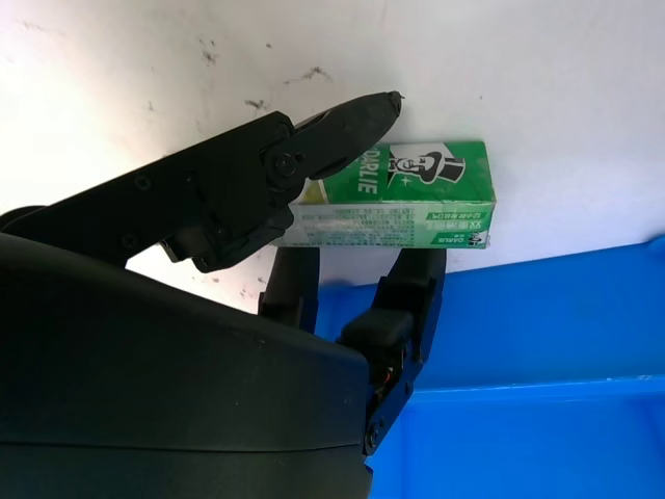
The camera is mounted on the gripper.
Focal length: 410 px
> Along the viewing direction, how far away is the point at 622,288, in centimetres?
About 17.9 centimetres.
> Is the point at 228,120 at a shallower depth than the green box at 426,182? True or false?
False.
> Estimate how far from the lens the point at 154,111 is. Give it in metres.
About 0.159 metres.
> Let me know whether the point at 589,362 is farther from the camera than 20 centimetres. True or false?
False.
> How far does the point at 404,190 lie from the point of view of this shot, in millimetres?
About 134 millimetres.
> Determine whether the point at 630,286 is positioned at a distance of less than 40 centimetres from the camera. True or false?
True.
